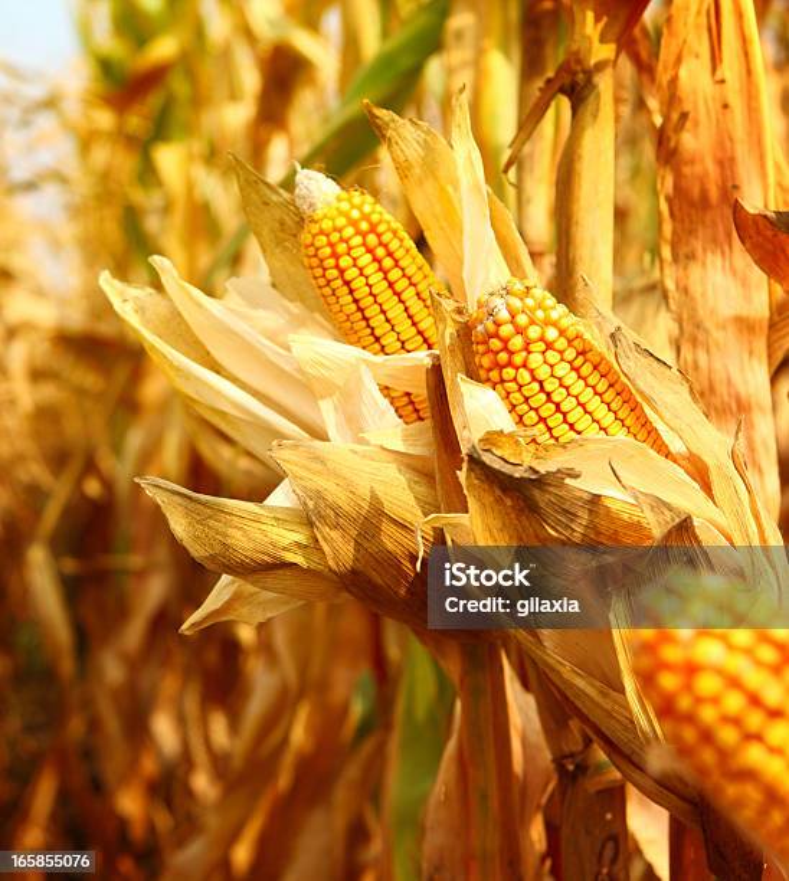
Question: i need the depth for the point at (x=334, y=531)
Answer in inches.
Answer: about 26.9 inches

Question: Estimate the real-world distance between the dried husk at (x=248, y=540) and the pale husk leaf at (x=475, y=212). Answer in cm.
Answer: about 17.1 centimetres

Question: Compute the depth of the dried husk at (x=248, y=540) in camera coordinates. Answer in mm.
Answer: about 683 millimetres

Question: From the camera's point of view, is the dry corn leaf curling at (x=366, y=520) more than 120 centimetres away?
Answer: nope

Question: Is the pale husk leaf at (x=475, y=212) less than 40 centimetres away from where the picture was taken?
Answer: nope

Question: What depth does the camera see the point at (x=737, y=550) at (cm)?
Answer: about 63.8 centimetres

